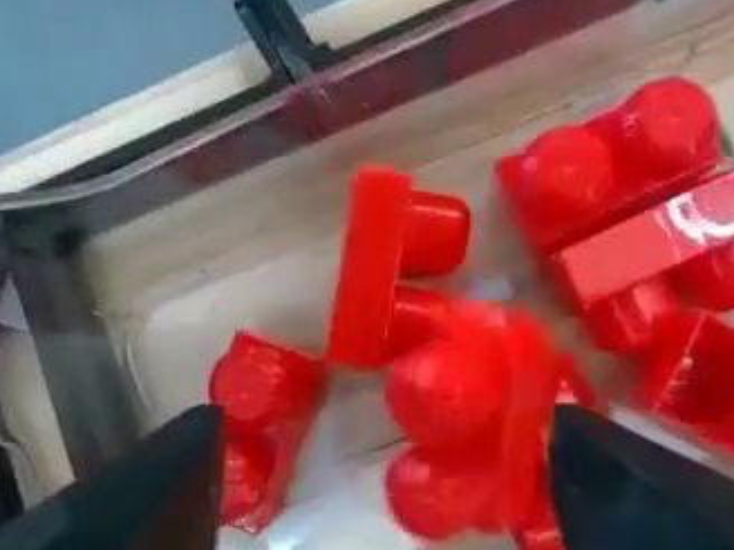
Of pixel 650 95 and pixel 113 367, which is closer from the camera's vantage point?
pixel 650 95

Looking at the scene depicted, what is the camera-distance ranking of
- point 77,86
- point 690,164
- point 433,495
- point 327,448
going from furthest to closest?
point 77,86 → point 327,448 → point 690,164 → point 433,495

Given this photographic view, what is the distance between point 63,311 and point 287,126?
110 mm

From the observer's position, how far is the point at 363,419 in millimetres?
257

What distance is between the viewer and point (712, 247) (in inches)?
8.28

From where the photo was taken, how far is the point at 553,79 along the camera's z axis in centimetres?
26.1

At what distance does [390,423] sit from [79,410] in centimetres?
11.5

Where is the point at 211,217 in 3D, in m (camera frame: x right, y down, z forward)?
(-0.059, -0.021, 0.273)

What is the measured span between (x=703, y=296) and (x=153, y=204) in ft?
0.633

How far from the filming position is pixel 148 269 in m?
0.275

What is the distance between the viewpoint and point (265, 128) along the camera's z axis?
261 mm

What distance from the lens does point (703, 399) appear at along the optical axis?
0.703 ft

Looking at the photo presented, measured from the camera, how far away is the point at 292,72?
24.5cm

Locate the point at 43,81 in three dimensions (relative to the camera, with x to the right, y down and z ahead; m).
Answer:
(-0.569, -0.340, 1.260)

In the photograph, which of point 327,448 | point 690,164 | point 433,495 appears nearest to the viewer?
point 433,495

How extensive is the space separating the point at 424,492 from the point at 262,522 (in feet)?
0.300

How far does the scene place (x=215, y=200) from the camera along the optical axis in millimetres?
274

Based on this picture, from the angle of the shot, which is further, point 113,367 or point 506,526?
point 113,367

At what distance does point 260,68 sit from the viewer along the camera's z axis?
25.2 cm

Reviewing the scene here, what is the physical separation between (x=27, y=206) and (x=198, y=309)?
0.239ft

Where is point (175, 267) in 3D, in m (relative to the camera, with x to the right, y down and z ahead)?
(-0.073, -0.003, 0.273)

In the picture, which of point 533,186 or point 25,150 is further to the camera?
point 25,150

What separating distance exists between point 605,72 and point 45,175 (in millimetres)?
205
